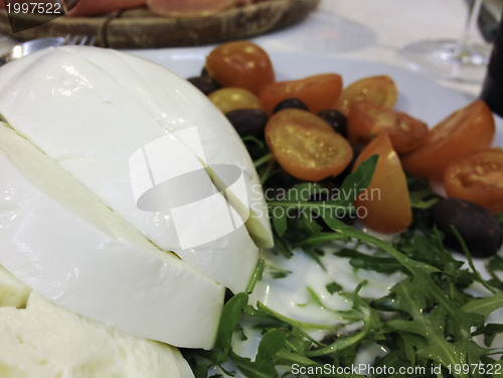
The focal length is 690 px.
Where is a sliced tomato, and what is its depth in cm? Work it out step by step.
Pixel: (384, 191)
Endpoints: (379, 134), (387, 233)
Size in pixels = √((387 − 379)² + (233 − 134)²) = 99 px
Real size ≈ 3.9 cm
Distance = focal length × real size ÷ size in pixels = 690 × 3.9 ÷ 99 = 27.2 cm
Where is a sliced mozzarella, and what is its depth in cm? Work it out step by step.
Pixel: (209, 128)
Endpoints: (123, 53), (272, 245)
Size in pixels = √((272 − 123)² + (245 − 53)²) = 243 px
Real size ≈ 8.4 cm
Distance = focal length × real size ÷ size in pixels = 690 × 8.4 ÷ 243 = 23.9 cm
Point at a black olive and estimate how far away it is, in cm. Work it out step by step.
Pixel: (248, 121)
Endpoints: (225, 115), (265, 126)
Size in pixels = √((265 − 225)² + (126 − 115)²) = 41 px
Real size ≈ 1.7 cm
Distance = focal length × real size ÷ size in pixels = 690 × 1.7 ÷ 41 = 28.6 cm
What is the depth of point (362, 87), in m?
0.344
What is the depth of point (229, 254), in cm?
22.5
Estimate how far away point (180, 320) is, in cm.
21.3
